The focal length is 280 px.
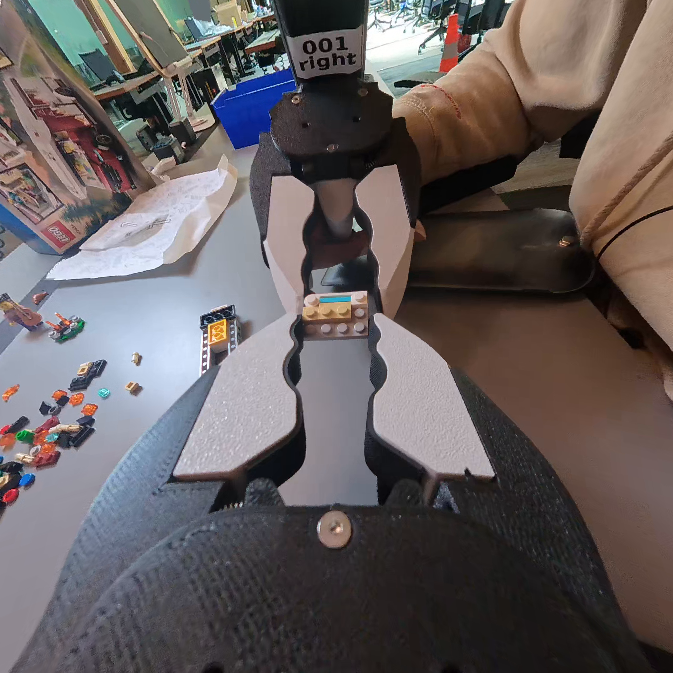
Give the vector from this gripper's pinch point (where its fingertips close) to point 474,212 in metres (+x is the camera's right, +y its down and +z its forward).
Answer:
(0.139, -0.116, 0.139)

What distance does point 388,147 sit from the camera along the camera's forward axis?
0.542 ft

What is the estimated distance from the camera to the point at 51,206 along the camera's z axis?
423 mm

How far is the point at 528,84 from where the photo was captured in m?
0.266

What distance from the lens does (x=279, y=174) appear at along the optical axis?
16.8 centimetres

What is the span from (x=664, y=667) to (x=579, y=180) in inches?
11.05

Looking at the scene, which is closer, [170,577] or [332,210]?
[170,577]

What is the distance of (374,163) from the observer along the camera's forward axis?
0.550 ft

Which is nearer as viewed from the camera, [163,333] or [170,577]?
[170,577]

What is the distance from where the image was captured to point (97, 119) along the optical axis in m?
0.456

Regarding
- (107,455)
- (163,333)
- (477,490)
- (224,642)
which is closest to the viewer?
(224,642)

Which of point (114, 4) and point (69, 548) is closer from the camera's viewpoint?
point (69, 548)

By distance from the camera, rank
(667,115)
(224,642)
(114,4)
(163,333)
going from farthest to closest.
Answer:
(114,4) > (163,333) > (667,115) > (224,642)

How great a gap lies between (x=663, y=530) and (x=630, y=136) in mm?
217

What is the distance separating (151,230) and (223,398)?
1.509ft

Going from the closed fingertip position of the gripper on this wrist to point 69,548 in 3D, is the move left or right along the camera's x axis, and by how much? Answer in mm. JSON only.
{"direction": "left", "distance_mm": 159}

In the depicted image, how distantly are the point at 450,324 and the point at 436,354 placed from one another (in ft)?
0.422

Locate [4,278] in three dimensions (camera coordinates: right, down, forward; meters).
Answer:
(-0.507, -0.088, 0.431)

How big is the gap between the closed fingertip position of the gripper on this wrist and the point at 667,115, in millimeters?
210

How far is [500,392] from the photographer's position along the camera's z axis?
6.95 inches

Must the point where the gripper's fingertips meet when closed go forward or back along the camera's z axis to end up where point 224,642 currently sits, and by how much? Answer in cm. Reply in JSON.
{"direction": "back", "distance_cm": 10.6}

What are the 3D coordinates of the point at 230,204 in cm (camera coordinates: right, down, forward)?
(-16.5, -20.6, 43.9)

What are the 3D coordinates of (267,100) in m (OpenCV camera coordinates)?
(-0.151, -0.521, 0.623)

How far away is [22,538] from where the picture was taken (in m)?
0.178

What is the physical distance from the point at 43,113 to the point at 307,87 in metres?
0.488

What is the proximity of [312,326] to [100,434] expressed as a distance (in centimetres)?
20.5

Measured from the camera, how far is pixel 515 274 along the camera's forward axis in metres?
0.219
